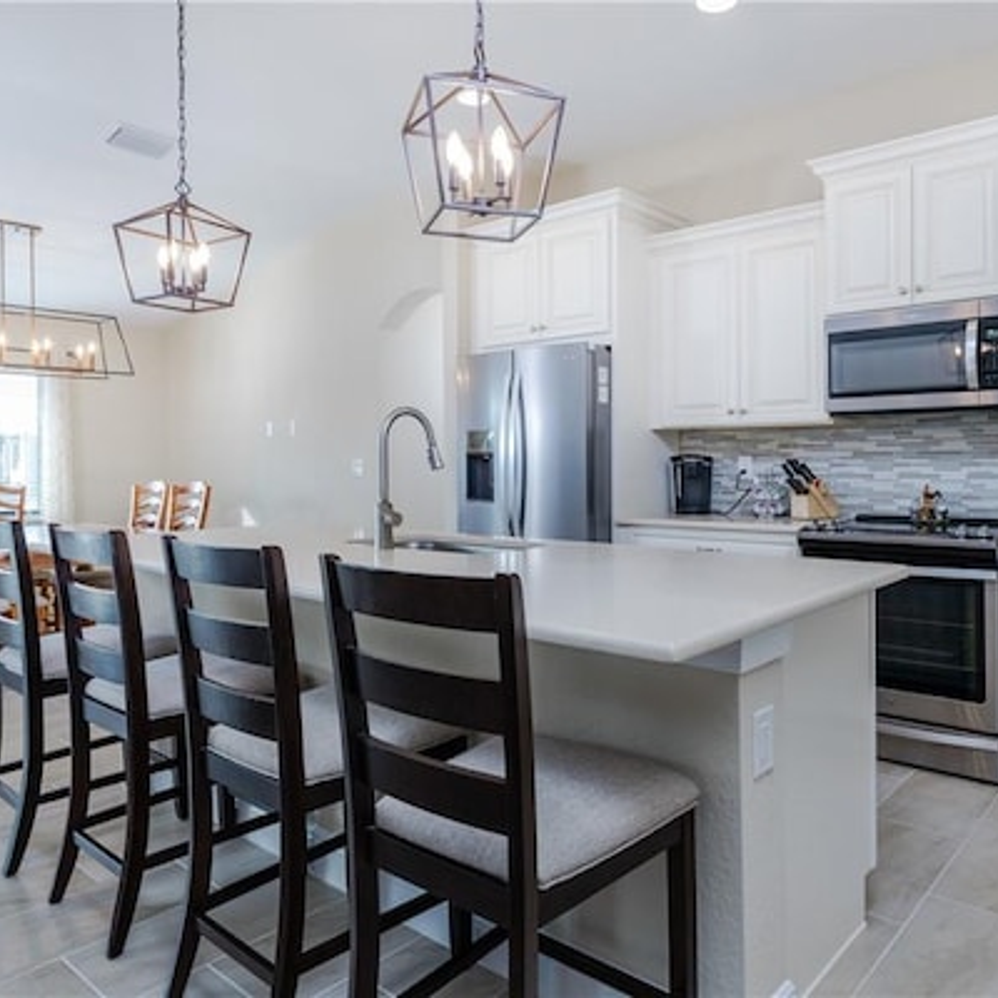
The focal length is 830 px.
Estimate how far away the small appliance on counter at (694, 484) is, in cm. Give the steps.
Opposite edges: (691, 453), (691, 515)
Real size ≈ 31.9 cm
Apparent size = 515 - 453 = 62 px
Distance from the camera = focal length × real size / apparent size = 830 × 31.9 / 62 = 427.0 cm
